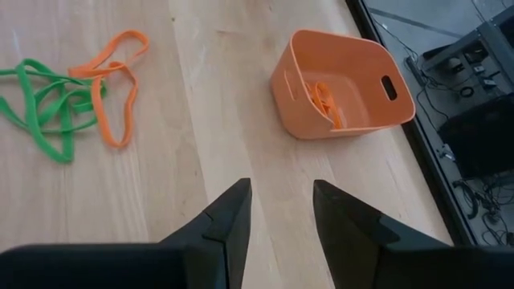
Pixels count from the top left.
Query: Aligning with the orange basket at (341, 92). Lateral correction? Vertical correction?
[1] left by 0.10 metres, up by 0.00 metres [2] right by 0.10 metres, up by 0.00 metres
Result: 2
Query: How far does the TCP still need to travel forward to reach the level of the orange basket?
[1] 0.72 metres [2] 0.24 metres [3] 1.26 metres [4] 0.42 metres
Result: 2
